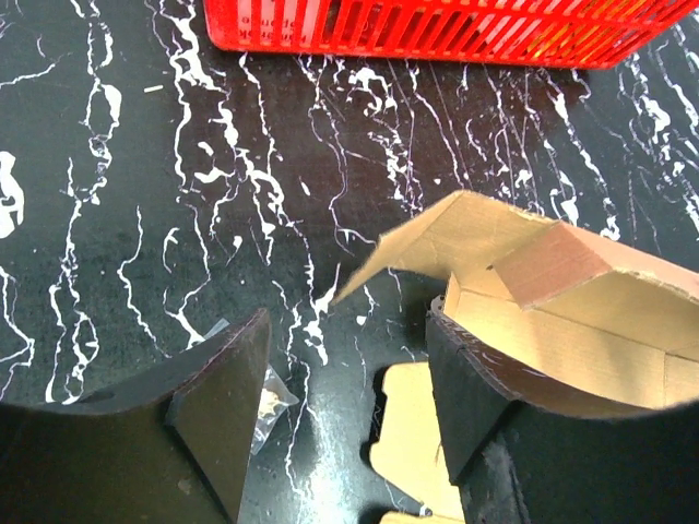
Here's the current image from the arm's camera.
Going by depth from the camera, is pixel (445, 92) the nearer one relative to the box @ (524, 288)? nope
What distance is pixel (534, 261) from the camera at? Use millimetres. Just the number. 203
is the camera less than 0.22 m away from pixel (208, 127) nope
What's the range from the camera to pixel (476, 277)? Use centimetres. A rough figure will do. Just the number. 27
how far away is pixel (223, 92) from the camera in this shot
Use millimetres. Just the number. 294
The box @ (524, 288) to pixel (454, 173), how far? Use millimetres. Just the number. 148
